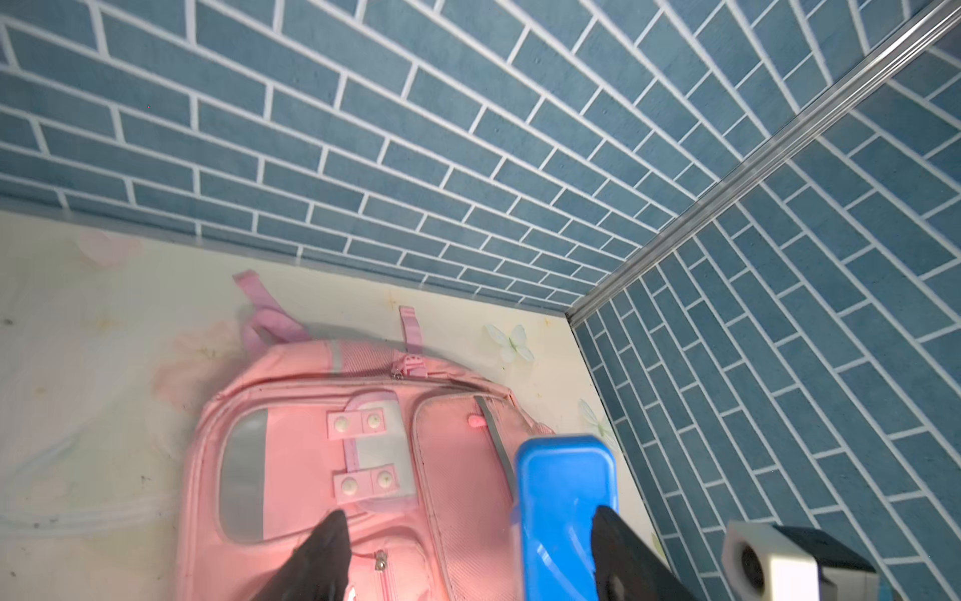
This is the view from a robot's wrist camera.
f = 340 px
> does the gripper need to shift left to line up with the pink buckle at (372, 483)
Yes.
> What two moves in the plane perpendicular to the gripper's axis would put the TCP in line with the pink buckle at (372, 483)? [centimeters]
Left 9.4 centimeters / down 18.8 centimeters.
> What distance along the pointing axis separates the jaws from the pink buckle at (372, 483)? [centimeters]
~16.0 centimeters.
